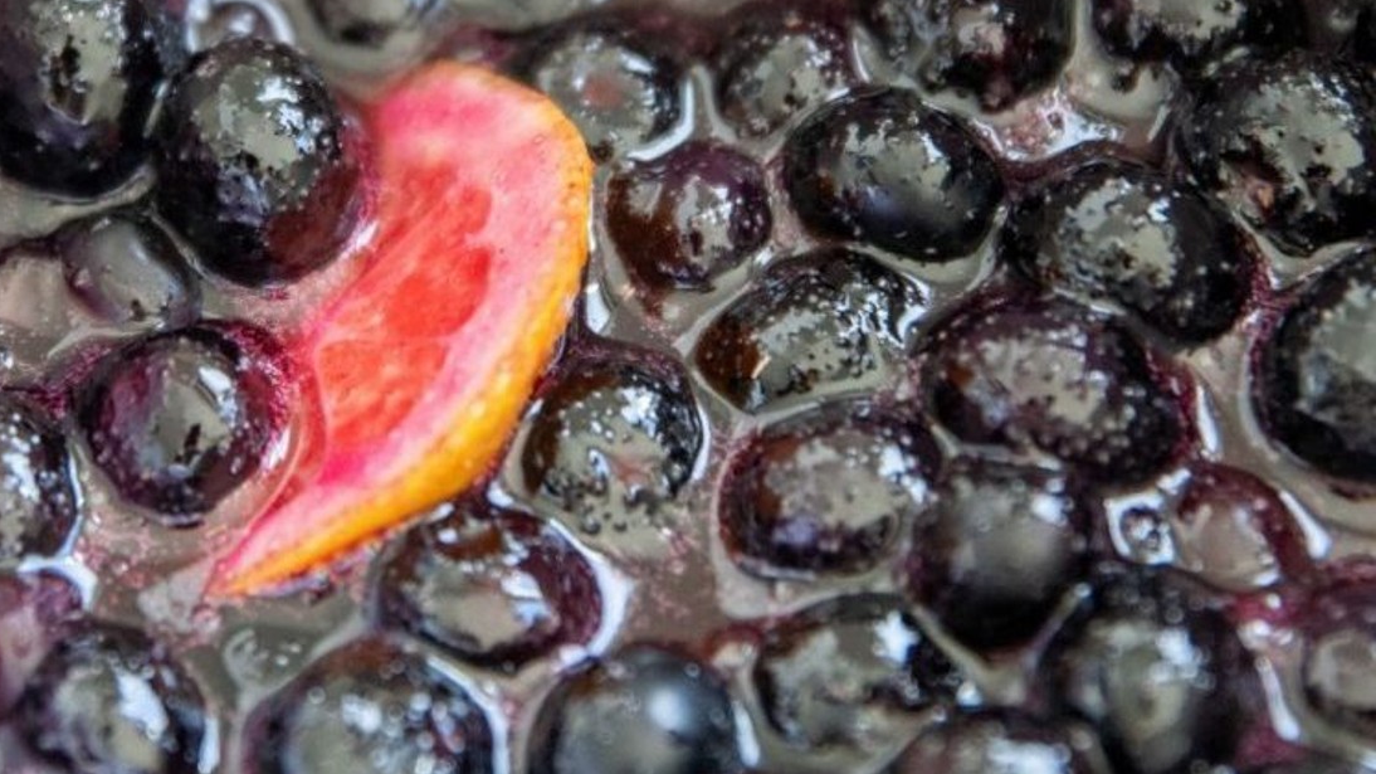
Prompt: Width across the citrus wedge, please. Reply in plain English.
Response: It's about 1.3 centimeters across.

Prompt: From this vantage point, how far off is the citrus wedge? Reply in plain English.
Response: Close to 20.2 centimeters.

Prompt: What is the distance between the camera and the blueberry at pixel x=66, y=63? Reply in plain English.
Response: Maybe 20.0 centimeters.

